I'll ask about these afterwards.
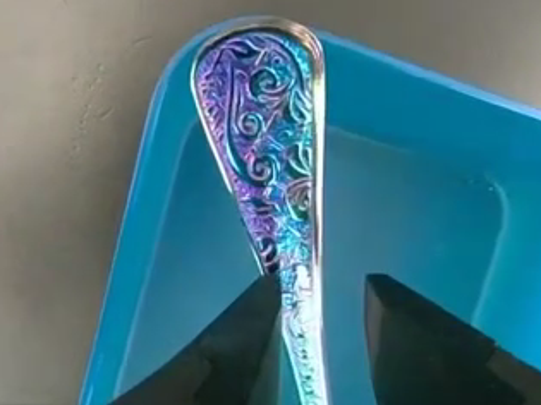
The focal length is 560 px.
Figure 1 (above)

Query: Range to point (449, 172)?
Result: 6.8 in
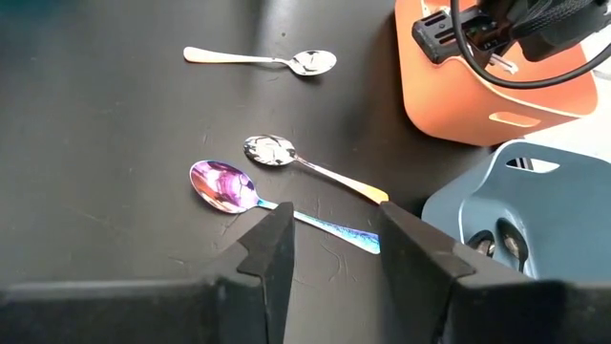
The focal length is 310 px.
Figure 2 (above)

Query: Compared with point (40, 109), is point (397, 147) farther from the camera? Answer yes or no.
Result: yes
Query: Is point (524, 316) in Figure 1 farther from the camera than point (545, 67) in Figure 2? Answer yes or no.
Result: no
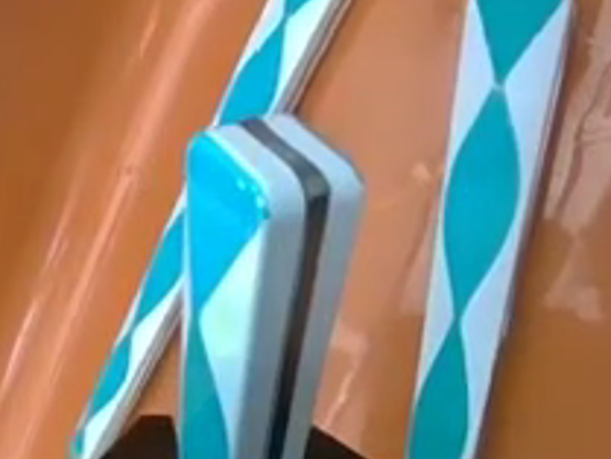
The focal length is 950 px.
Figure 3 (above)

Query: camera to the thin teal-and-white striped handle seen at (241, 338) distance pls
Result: 3.0 in
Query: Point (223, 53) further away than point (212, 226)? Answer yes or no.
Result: yes
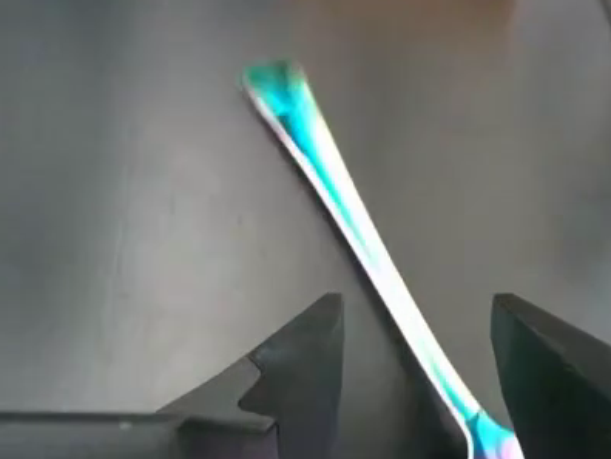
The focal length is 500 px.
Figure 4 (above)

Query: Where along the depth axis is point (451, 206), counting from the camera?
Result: 6.4 in
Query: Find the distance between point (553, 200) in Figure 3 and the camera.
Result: 6.0 in
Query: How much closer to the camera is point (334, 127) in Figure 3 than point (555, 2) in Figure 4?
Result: 1.5 in
